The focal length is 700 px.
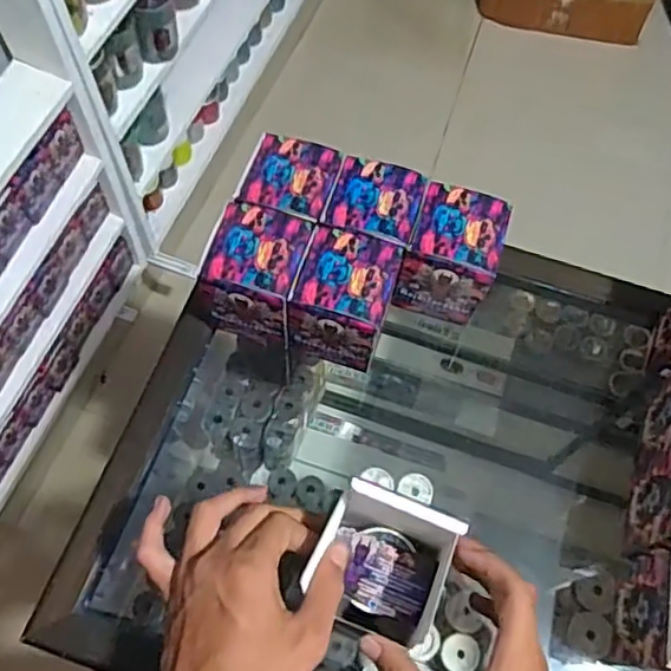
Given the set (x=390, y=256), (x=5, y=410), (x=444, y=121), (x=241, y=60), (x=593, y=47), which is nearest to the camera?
(x=390, y=256)

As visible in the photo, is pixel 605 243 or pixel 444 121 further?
pixel 605 243

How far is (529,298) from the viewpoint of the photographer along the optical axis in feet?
3.987

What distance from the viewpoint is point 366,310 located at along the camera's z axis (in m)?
0.514

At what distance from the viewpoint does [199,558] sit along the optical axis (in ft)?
1.358

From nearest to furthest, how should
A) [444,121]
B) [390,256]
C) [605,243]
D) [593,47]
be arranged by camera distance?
[390,256]
[444,121]
[593,47]
[605,243]

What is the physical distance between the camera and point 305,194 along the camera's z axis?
1.828ft

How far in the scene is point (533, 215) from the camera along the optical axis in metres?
2.367

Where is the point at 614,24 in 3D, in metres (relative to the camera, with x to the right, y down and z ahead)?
(0.774, -0.863, 1.948)

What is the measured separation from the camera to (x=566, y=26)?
1953 mm

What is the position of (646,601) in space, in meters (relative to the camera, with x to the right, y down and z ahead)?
(0.209, 0.179, 0.472)

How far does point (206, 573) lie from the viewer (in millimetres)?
400

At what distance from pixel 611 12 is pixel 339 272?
1.783 metres

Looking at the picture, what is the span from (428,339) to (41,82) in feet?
2.209

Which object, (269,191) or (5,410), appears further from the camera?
(5,410)

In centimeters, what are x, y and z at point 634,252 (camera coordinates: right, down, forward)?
(101.3, -28.2, 237.9)

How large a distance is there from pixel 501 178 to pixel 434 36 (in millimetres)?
538

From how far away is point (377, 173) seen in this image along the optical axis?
0.568 metres

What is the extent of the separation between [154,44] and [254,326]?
710 mm

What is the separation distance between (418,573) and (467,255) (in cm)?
23.6

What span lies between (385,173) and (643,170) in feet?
6.520

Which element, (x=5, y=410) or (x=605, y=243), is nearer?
(x=5, y=410)

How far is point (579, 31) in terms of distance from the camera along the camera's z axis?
1970mm
